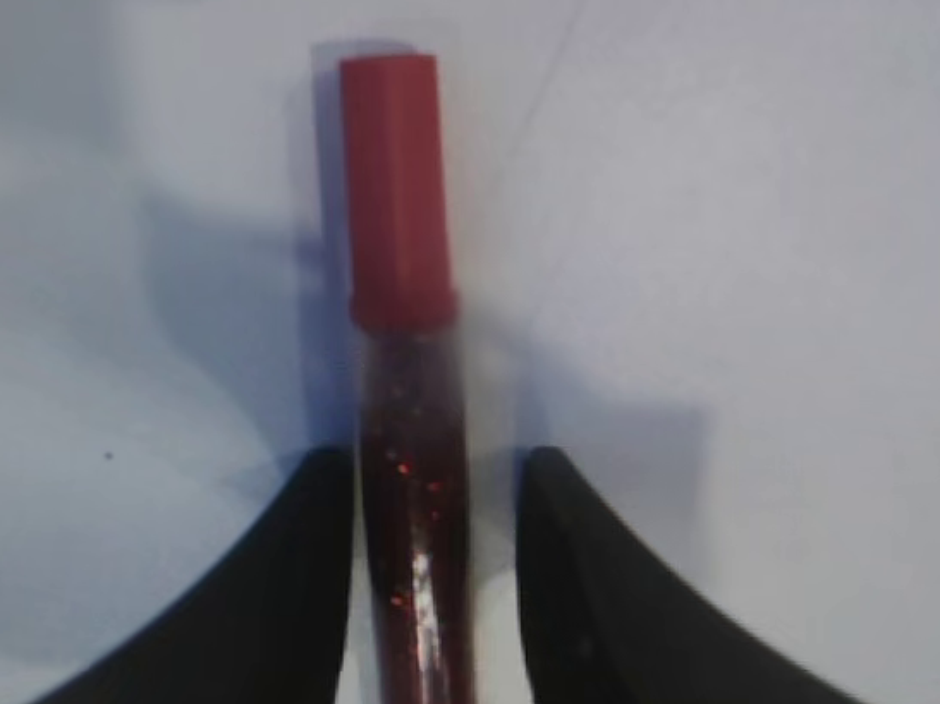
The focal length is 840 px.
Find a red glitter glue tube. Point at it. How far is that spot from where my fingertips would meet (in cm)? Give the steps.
Where the fingertips would meet: at (435, 507), depth ≈ 12.0 cm
Red glitter glue tube: at (413, 464), depth ≈ 10.8 cm
Forward = object depth − fingertip depth = 10.8 − 12.0 = -1.2 cm
Right of the fingertips ≈ -0.3 cm
Down from the fingertips ≈ -0.9 cm
Distance = √(forward² + right² + down²) = √((-1.2)² + (-0.3)² + (-0.9)²) = 1.5 cm
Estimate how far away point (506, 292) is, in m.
0.114
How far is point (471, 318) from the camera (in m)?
0.115
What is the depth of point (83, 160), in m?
0.106
